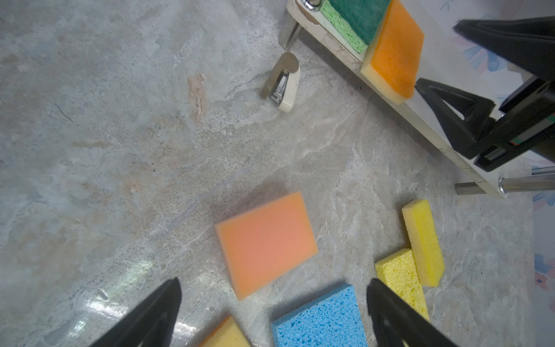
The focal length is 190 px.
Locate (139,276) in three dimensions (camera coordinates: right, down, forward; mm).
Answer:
(-123, 85, 179)

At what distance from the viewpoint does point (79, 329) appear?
15.9cm

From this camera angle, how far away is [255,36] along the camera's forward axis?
0.264 metres

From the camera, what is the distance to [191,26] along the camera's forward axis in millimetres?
230

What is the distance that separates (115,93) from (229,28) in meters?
0.154

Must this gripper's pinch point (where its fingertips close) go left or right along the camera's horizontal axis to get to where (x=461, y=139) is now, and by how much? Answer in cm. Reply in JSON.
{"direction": "right", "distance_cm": 18.4}

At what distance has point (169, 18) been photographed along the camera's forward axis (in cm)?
22.1

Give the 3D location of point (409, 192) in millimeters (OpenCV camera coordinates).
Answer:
(250, 24, 354)

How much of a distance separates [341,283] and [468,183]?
0.368 m

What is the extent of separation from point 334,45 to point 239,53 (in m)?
0.120

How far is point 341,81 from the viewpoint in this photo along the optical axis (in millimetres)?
320

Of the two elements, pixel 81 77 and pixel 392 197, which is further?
pixel 392 197

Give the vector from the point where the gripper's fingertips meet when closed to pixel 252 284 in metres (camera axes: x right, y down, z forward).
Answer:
(-0.019, 0.046, 0.096)

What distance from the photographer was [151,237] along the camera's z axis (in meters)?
0.187

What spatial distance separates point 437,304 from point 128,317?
1.539 ft

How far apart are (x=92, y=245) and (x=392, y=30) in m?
0.393

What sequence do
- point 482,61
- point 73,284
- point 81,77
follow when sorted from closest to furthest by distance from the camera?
point 73,284 → point 81,77 → point 482,61

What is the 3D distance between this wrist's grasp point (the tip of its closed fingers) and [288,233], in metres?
0.120

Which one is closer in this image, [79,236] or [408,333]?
[408,333]

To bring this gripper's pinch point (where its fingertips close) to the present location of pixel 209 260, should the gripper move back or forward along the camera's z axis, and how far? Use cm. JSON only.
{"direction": "forward", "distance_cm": 11.1}

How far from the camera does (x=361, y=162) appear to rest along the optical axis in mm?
314

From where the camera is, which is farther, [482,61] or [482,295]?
[482,61]

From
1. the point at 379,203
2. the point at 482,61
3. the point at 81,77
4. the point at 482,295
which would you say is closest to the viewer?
the point at 81,77

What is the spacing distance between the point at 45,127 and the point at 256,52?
230mm

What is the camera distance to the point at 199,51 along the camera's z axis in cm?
23.0

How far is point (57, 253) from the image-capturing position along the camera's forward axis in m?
0.160

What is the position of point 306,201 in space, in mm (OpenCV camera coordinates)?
(46, 30, 263)
